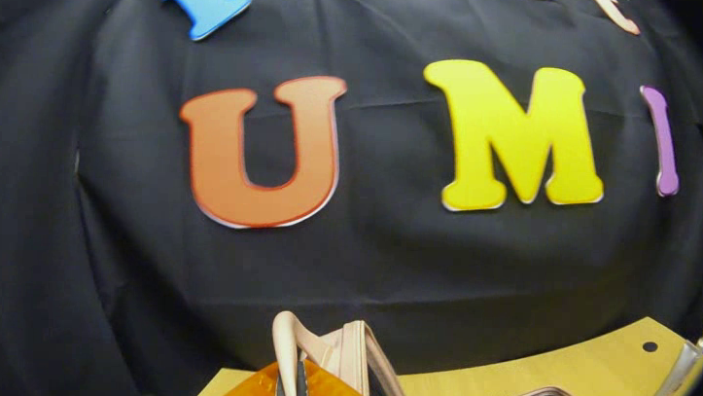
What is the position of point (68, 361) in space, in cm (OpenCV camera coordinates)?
(-47.1, 30.9, 28.0)

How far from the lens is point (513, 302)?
1.609ft

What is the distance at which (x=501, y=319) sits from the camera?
49.2 centimetres

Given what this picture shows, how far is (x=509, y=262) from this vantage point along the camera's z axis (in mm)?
490

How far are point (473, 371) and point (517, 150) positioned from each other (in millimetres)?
459

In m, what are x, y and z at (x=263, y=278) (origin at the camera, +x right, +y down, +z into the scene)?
(-0.148, 0.155, 0.489)

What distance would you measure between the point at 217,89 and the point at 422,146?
0.378m

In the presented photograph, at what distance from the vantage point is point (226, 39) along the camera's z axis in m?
0.493

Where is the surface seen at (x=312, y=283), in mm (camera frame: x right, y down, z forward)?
(-62, 161, 489)

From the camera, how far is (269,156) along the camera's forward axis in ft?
1.620

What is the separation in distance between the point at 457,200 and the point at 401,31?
1.173 ft

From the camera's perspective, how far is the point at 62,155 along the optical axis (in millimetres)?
376

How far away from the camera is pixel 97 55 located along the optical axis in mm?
435

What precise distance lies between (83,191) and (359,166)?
1.726 feet

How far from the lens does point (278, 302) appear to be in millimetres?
488

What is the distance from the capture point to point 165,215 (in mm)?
486

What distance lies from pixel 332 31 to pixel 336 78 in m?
0.117

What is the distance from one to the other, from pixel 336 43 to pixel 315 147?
229 mm
